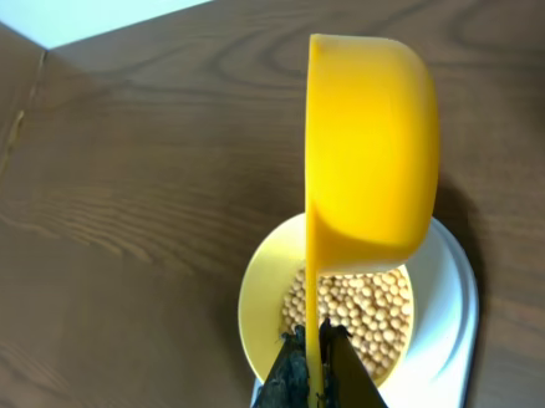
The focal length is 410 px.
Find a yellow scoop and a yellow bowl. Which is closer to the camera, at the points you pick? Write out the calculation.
Yellow scoop: at (371, 95), depth ≈ 9.5 cm
Yellow bowl: at (279, 256), depth ≈ 28.1 cm
Compare the depths: 9.5 < 28.1
Answer: yellow scoop
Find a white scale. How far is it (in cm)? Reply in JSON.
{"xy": [423, 391], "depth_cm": 25.4}
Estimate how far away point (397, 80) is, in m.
0.098
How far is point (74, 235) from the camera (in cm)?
56.6
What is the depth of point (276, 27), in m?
0.451
